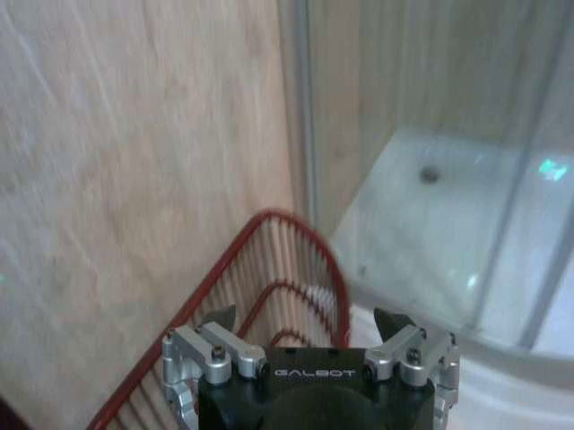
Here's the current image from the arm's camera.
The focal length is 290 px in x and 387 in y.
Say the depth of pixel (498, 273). 49.7 cm
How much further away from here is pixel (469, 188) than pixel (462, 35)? 7.0 cm
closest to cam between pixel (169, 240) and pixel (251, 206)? Pixel (169, 240)
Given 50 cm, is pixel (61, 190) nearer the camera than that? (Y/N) Y
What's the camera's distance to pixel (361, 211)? 59.3 cm
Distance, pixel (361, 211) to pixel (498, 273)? 24.6 cm
